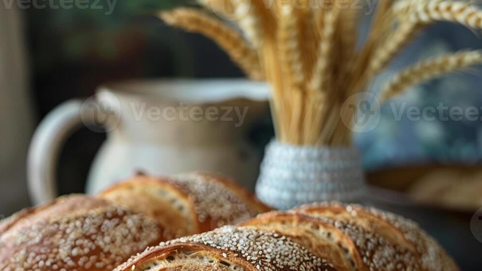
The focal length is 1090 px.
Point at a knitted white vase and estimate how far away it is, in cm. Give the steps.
Position in the image: (310, 174)
Edges: (259, 176), (363, 174)
Size in the image = √((363 - 259)² + (176 - 174)²) = 104 px
Physical size ≈ 7.9 cm
Distance = focal length · physical size / size in the image = 1090 · 7.9 / 104 = 82.8 cm
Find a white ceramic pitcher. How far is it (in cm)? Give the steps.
Position in the image: (154, 131)
Edges: (30, 150), (267, 111)
Size in the image = √((267 - 30)² + (150 - 111)²) = 240 px
Physical size ≈ 20.0 cm
Distance = focal length · physical size / size in the image = 1090 · 20.0 / 240 = 90.8 cm
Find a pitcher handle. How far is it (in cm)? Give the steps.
Position in the image: (53, 147)
Edges: (30, 199), (73, 99)
Size in the image = √((73 - 30)² + (199 - 99)²) = 109 px
Physical size ≈ 9.2 cm
Distance = focal length · physical size / size in the image = 1090 · 9.2 / 109 = 92.0 cm
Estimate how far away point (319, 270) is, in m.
0.685
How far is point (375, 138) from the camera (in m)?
1.065
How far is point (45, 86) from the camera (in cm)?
108.5
